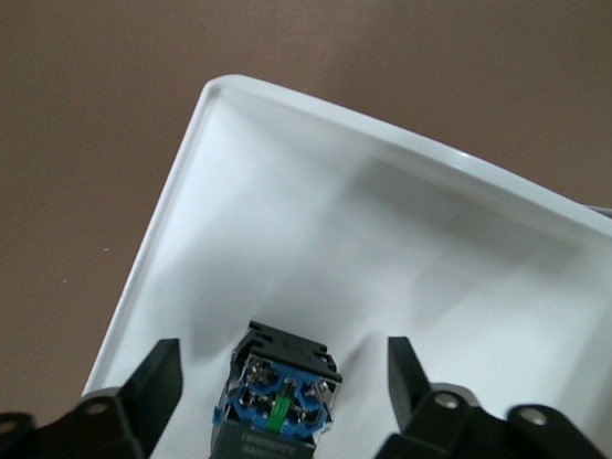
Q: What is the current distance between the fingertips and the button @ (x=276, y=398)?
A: Roughly 2.4 cm.
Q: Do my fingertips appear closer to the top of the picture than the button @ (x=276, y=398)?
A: Yes.
